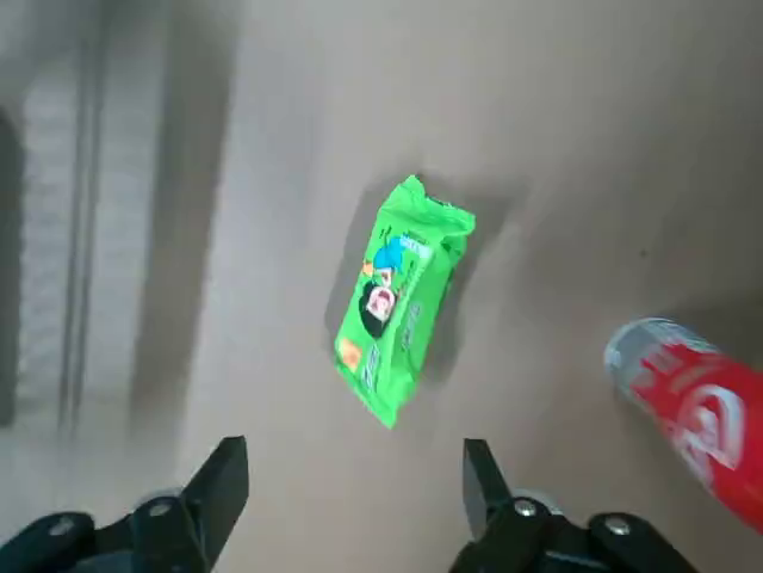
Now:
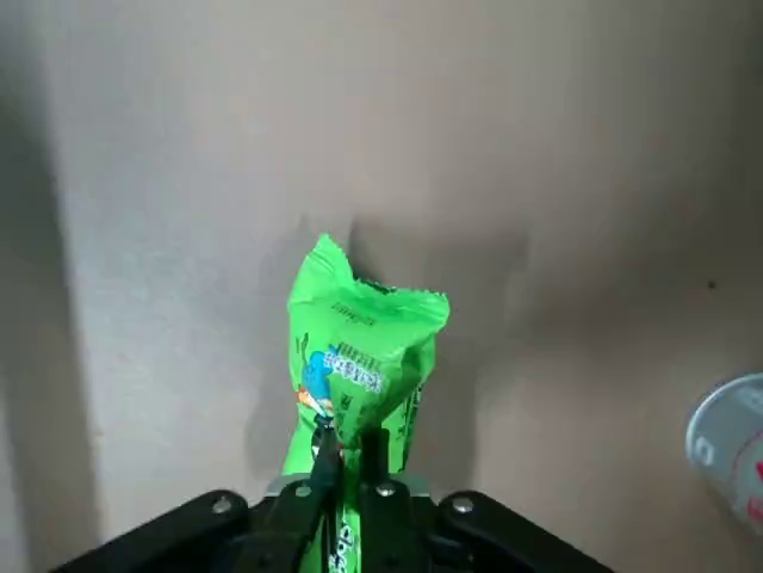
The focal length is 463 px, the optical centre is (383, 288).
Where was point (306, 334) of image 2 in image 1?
[390, 226]
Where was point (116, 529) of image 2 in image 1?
[205, 354]
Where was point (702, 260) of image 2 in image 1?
[640, 235]
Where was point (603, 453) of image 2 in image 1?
[553, 354]
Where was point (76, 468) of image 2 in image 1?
[188, 304]
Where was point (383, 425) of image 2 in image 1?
[424, 291]
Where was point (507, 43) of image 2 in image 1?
[546, 71]
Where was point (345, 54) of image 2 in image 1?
[441, 55]
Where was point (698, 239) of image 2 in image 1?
[640, 221]
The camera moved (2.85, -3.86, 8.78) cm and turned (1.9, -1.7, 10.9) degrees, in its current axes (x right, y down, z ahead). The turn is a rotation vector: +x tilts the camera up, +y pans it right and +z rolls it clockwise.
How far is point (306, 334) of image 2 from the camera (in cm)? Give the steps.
In image 1: (390, 226)
Lens distortion: small
Without the rotation = (390, 226) rotated by (-1.9, 1.7, -10.9) degrees = (393, 240)
Shift in y = 240 - 334 = -94 px
Pixels from centre = 240 - 288 = -48 px
Depth = (focal length * move down - pixels from centre * move ahead) / shift = (463 * (-3.86) - (-48) * 8.78) / (-94) = (-1787.18 - (-421.44)) / (-94) = -1365.74 / (-94) = 14.5 cm
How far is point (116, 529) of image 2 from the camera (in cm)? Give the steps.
In image 1: (205, 354)
Lens distortion: small
Without the rotation = (205, 354) rotated by (-1.9, 1.7, -10.9) degrees = (236, 400)
Shift in y = 400 - 529 = -129 px
Pixels from centre = 400 - 288 = 112 px
Depth = (focal length * move down - pixels from centre * move ahead) / shift = (463 * (-3.86) - 112 * 8.78) / (-129) = (-1787.18 - 983.36) / (-129) = -2770.54 / (-129) = 21.5 cm
